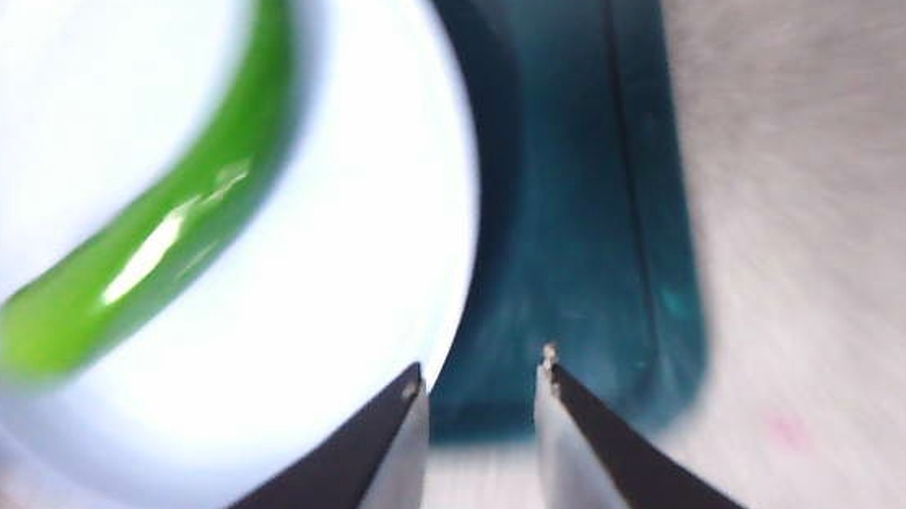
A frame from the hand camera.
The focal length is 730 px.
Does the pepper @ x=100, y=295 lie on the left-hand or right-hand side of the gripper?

left

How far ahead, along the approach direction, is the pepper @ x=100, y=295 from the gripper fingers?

0.082 metres

